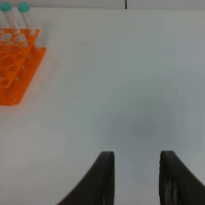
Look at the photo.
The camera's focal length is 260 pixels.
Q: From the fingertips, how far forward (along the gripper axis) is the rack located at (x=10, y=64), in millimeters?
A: 343mm
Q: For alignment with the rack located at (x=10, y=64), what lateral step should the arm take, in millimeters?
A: left 205mm
